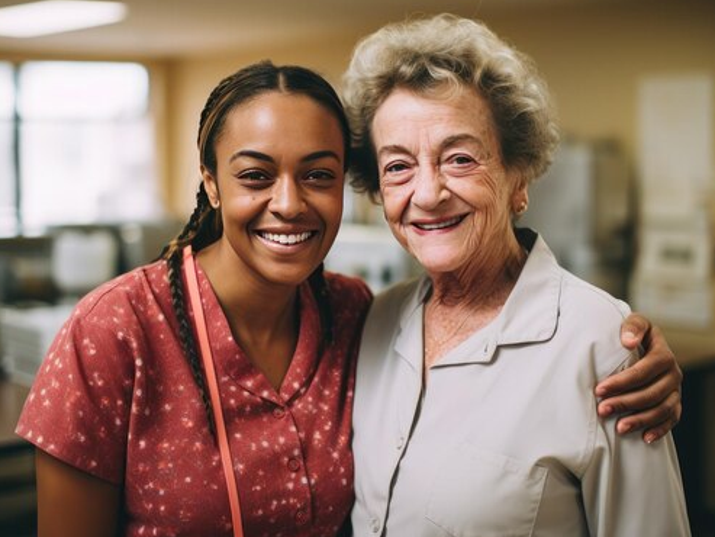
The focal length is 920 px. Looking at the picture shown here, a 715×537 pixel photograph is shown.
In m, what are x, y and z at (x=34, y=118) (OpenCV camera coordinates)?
(-2.84, -1.32, 8.02)

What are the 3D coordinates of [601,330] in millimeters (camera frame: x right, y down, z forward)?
(393, 99, 1482)

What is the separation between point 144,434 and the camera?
5.02ft

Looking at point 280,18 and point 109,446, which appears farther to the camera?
point 280,18

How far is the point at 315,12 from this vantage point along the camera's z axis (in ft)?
17.7

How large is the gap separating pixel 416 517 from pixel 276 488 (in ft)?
0.81

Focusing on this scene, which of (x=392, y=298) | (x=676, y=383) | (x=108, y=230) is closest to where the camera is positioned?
(x=676, y=383)

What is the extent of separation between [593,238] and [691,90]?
882mm

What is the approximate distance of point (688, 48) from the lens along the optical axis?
182 inches

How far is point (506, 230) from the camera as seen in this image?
169 centimetres

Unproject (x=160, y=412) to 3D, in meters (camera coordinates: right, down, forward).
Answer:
(-0.33, 0.24, 1.55)

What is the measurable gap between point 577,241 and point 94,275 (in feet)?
9.50

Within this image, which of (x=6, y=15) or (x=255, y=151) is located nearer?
(x=255, y=151)

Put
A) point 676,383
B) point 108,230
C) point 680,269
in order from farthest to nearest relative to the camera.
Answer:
1. point 108,230
2. point 680,269
3. point 676,383

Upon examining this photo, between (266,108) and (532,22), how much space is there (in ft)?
13.7

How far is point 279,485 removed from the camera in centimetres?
158

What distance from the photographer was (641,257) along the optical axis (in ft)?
16.0

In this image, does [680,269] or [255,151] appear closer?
[255,151]

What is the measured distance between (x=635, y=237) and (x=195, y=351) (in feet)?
12.4

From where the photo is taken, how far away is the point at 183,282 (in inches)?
65.8

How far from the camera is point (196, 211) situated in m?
1.81

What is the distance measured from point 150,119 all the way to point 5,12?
11.0 feet

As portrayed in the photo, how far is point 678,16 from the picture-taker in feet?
15.2
